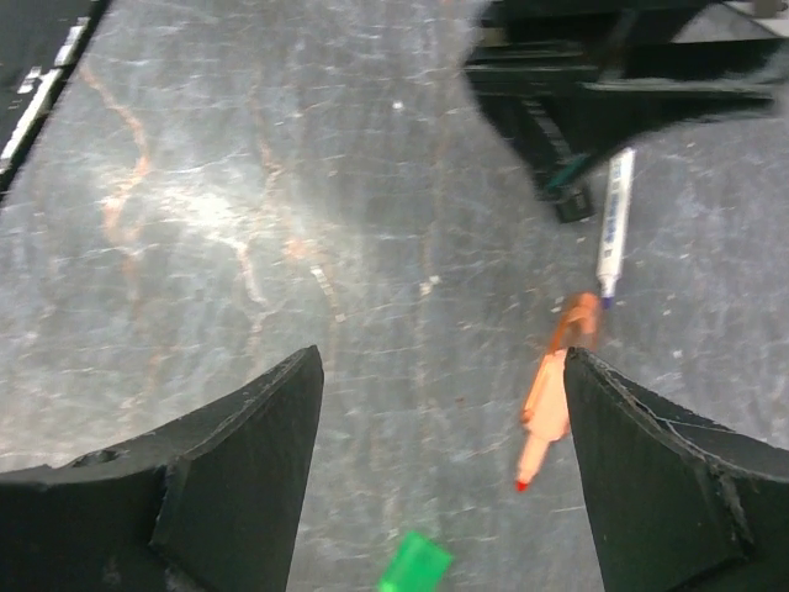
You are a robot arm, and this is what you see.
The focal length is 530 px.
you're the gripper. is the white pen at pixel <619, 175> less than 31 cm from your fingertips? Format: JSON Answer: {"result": true}
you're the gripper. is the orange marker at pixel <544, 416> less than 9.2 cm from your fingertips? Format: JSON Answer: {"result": false}
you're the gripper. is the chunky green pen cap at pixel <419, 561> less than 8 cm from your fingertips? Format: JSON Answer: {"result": false}
